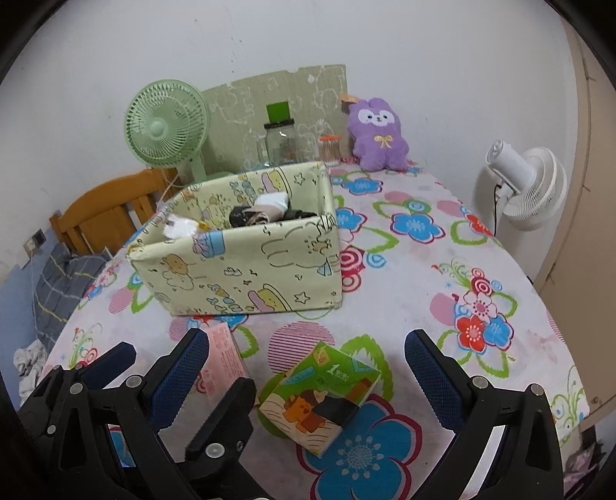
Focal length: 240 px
Seen from the camera, which is farther off, the green tissue pack at pixel [323, 396] or the spot at pixel [442, 171]?
spot at pixel [442, 171]
Find the depth of the spot at pixel [168, 430]. (Unit: centimeters) Digits only.
13.8
Work out how far the spot at pixel [286, 99] is from the camera's viewpoint. (Unit: centimeters) Digits only.
53.2
Camera distance of the spot at pixel [129, 231]? (Unit: centimeters) Digits only.
76.5
At what distance from the camera does the spot at pixel [148, 146] appear? (Unit: centimeters) Digits only.
39.3
what is the distance from camera to the spot at pixel [136, 210] minus the distance to the spot at pixel [387, 151]
(Unit: centimeters) Digits only.
22.9
